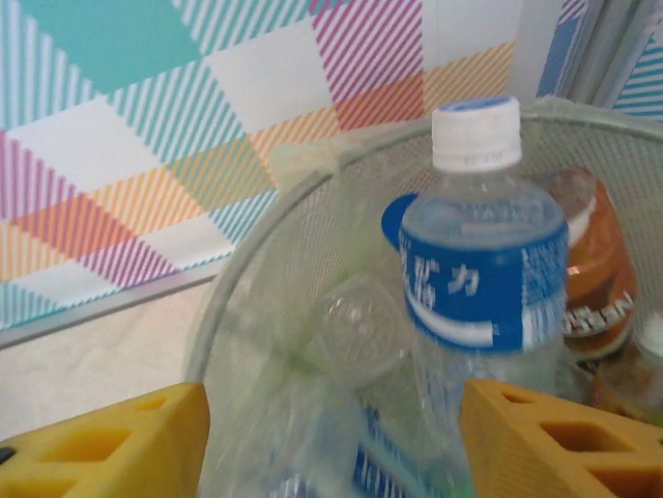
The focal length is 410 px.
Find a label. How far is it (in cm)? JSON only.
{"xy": [495, 300], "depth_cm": 14.1}
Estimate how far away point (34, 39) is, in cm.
27.1
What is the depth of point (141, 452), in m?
0.062
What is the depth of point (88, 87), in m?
0.309
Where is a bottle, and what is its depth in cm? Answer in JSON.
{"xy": [484, 239], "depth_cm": 13.8}
